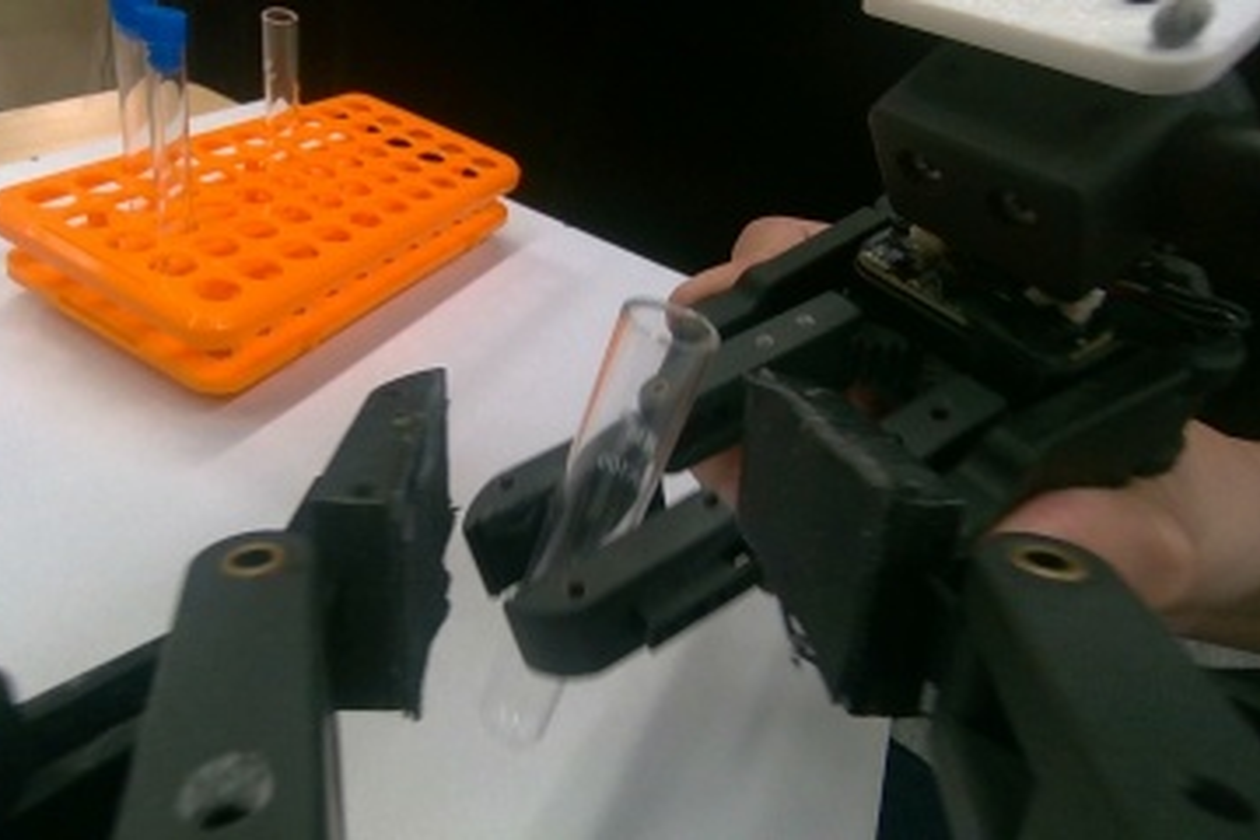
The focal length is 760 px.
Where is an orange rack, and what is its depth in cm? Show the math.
Pixel: (344, 208)
Endpoints: (56, 307), (515, 180)
Span in the image = sqrt((515 - 56)**2 + (307 - 180)**2) = 476 px
Real span ~ 23.7 cm
Distance = focal length * real span / span in the image = 760 * 23.7 / 476 = 37.8 cm
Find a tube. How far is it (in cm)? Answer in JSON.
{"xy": [663, 341], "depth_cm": 10.7}
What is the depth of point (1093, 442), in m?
0.12
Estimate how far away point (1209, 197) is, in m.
0.12
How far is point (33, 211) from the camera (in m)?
0.29
